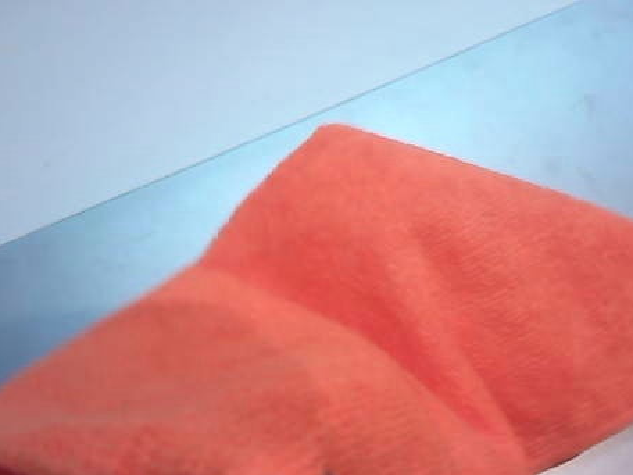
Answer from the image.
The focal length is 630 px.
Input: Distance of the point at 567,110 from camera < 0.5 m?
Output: yep
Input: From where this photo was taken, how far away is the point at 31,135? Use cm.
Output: 28.7 cm
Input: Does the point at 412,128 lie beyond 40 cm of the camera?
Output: nope
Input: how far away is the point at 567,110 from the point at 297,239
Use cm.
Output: 13.0 cm
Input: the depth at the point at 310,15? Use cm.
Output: 30.3 cm
